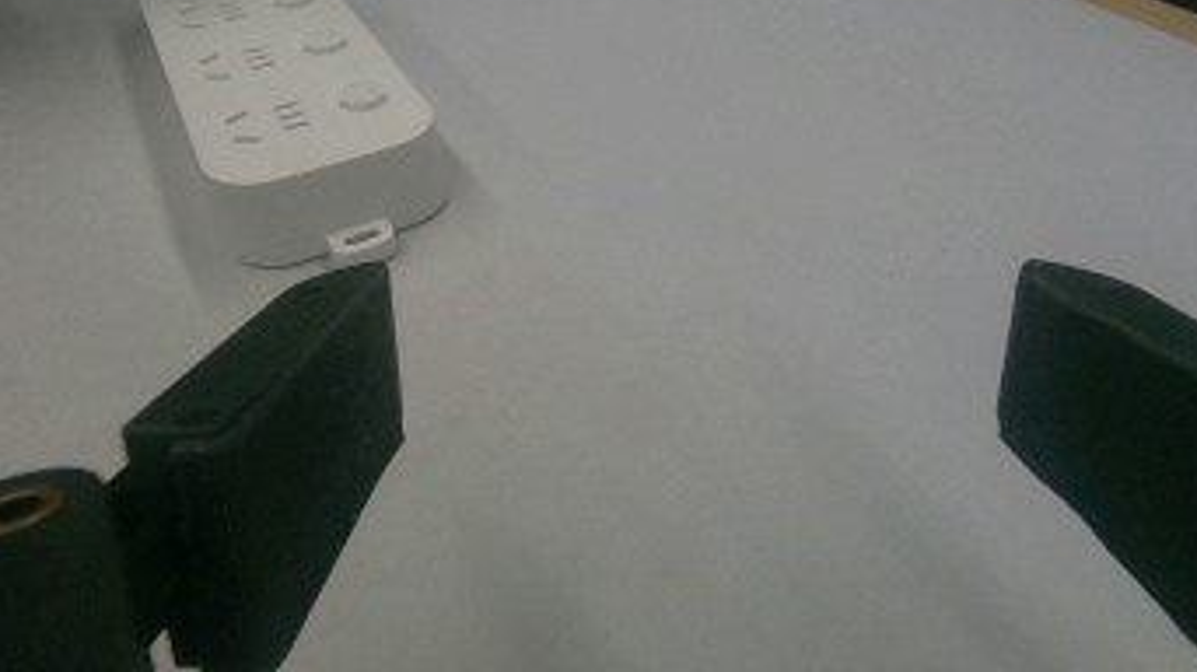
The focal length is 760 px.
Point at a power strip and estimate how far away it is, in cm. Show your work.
Position in the image: (306, 117)
Edges: (187, 126), (389, 56)
Size in pixels = √((389 − 187)² + (126 − 56)²) = 214 px
Physical size ≈ 6.7 cm
Distance from the camera = focal length × physical size ÷ size in pixels = 760 × 6.7 ÷ 214 = 23.8 cm
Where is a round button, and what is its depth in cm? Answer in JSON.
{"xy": [365, 96], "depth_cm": 23.7}
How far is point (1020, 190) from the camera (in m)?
0.274
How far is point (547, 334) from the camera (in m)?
0.211
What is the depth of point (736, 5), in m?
0.380
